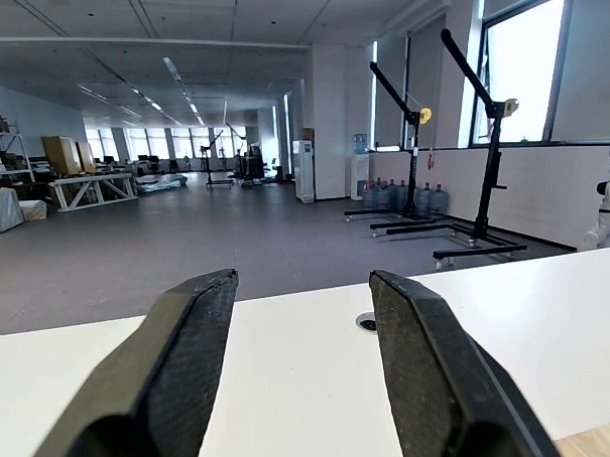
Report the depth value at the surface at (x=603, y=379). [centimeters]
29.8 centimeters.

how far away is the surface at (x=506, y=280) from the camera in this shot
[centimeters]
53.5 centimeters.

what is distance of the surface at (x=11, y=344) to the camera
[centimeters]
39.5 centimeters.

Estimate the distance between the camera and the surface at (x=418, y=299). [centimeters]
7.1 centimeters.

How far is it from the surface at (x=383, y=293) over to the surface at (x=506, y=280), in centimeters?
56.5 centimeters.

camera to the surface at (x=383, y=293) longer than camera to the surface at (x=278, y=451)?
No.

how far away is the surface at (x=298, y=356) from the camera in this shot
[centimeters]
35.2 centimeters.

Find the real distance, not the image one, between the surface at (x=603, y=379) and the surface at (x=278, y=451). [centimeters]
33.8 centimeters.

